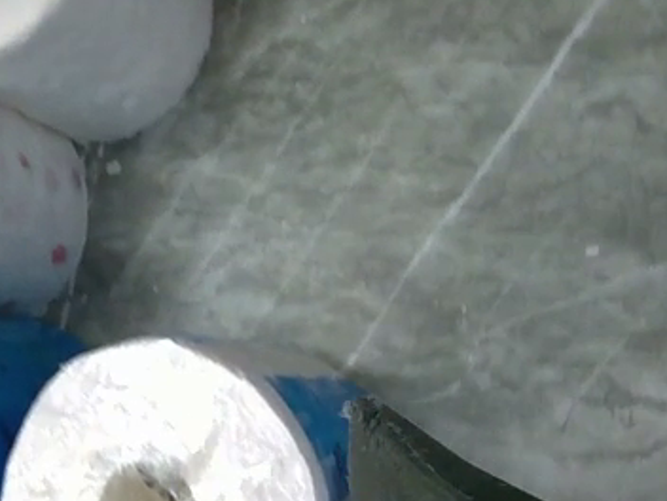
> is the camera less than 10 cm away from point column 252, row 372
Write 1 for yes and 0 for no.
0
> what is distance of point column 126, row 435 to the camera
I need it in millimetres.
237
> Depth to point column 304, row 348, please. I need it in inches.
13.2
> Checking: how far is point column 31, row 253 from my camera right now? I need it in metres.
0.335
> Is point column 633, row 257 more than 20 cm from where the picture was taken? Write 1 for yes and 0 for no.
1
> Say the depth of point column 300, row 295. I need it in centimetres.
33.9
